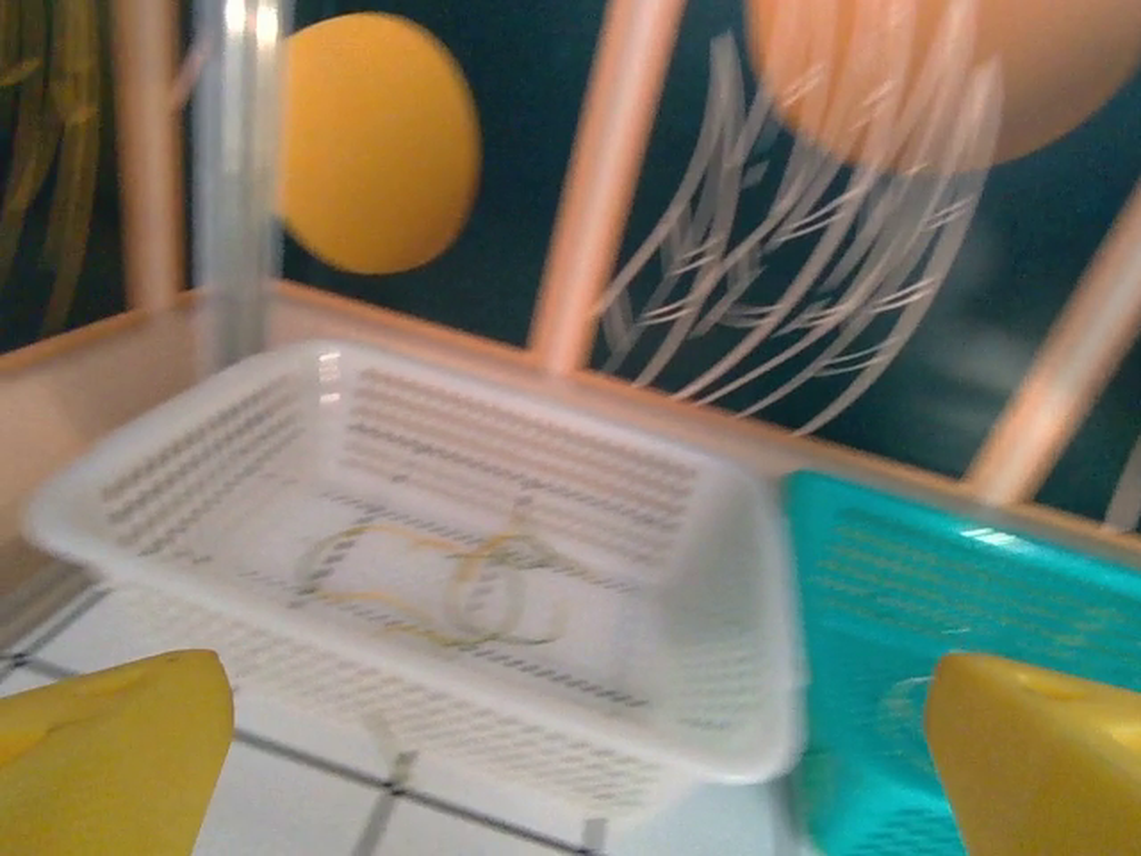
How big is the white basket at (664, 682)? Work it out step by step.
Actual size ≈ 35.4 cm
Opposite edges: (100, 445), (800, 685)
Size in the image = √((800 − 100)² + (685 − 445)²) = 740 px
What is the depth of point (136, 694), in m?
0.077
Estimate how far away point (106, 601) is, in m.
0.390
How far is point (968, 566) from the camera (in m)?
0.502
